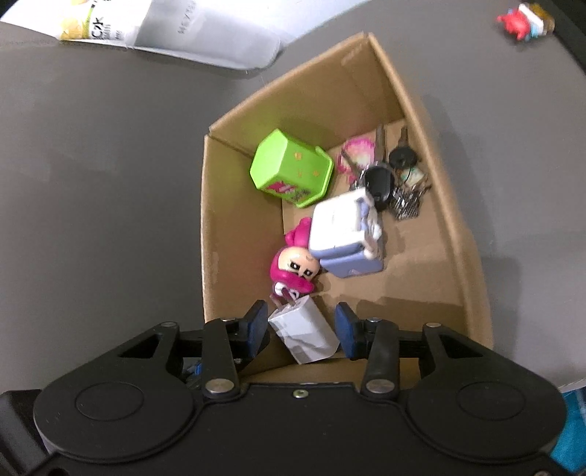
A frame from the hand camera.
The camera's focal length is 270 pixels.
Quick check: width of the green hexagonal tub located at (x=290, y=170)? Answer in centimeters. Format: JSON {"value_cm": 6.6}
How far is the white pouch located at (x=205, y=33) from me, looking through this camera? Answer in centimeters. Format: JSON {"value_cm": 22.9}
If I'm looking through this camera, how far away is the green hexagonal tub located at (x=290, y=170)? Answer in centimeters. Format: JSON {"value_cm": 19.6}
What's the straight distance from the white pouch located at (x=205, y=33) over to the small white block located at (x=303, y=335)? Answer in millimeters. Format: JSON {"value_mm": 329}
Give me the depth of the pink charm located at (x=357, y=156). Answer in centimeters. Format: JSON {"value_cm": 21.0}
